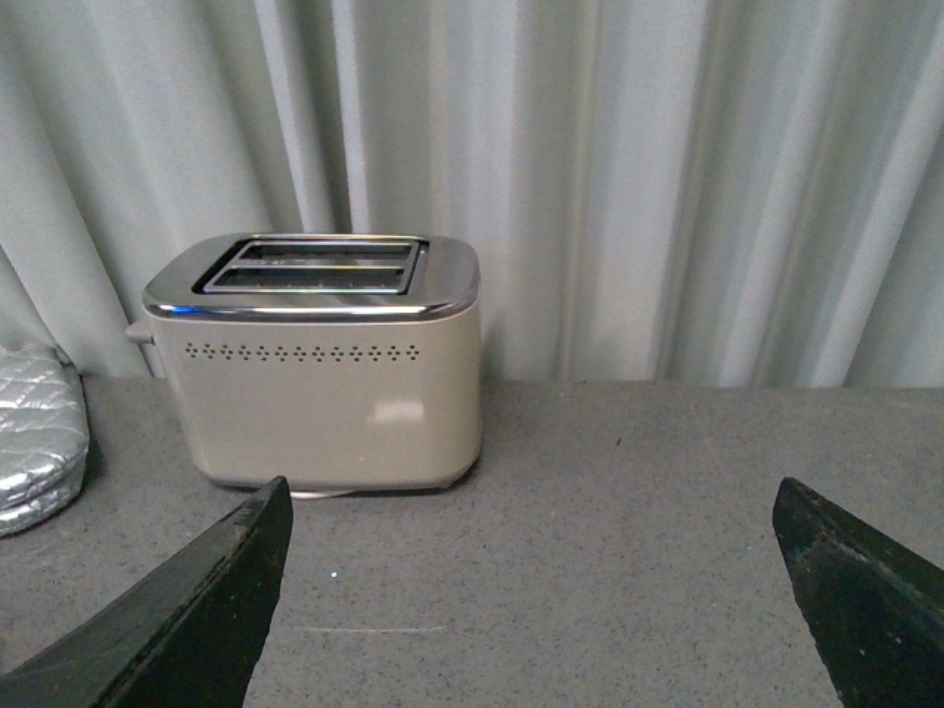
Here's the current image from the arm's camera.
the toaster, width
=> Close to 23.8 centimeters.
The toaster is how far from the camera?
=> About 42.2 centimeters.
